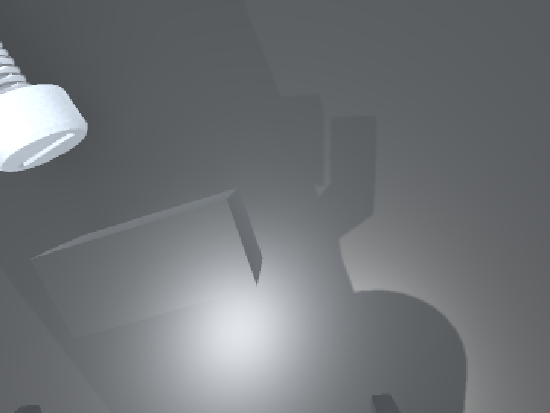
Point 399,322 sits 15 centimetres from the camera.
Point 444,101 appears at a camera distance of 13 centimetres.
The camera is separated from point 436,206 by 14 centimetres.
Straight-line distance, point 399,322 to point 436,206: 5 centimetres.
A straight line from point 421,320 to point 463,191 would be 6 centimetres long.
